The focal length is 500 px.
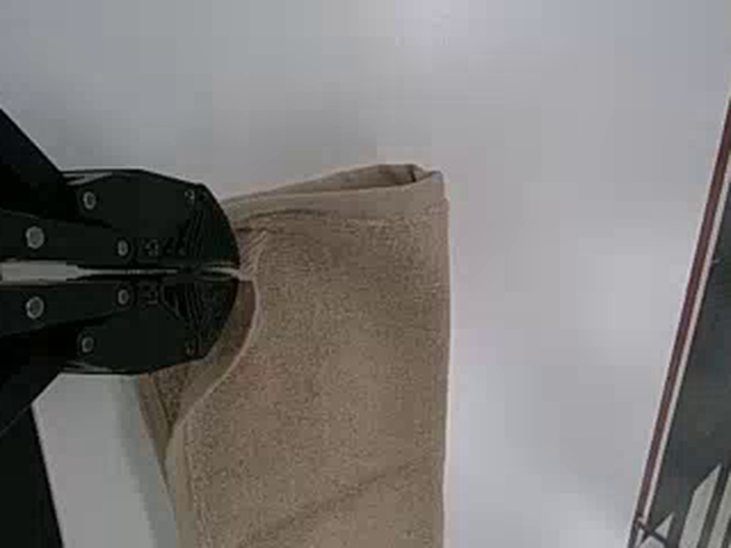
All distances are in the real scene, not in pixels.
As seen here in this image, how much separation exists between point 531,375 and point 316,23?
12.33 inches

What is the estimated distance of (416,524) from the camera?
1.180 feet

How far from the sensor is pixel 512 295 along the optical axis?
0.36m

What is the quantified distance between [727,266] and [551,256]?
131.78 inches

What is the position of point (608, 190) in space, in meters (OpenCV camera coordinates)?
(0.203, -0.069, 0.395)

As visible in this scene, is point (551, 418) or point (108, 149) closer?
point (108, 149)

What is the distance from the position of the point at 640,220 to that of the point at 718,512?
5725 millimetres

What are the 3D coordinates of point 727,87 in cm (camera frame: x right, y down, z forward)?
(36.3, -18.7, 46.3)

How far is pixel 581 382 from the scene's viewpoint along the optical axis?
0.46 meters

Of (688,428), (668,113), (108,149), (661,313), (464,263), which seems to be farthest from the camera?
(688,428)

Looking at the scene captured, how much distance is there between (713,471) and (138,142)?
527.5cm

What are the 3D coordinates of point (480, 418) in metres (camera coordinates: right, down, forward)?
(0.090, 0.113, 0.380)

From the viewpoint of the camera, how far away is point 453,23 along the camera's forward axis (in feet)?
0.86

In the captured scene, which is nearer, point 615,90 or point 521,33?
point 521,33

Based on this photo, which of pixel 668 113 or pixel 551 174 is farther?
pixel 668 113

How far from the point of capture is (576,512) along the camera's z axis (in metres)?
0.54

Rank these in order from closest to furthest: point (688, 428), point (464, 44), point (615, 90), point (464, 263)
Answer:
point (464, 44)
point (464, 263)
point (615, 90)
point (688, 428)

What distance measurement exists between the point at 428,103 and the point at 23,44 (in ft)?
0.58

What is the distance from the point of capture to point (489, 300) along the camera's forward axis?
0.34 meters

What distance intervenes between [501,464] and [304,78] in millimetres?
348

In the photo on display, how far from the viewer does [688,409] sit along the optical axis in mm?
3243

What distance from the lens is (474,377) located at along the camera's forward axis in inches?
14.14

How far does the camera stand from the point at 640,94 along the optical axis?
38.3 centimetres
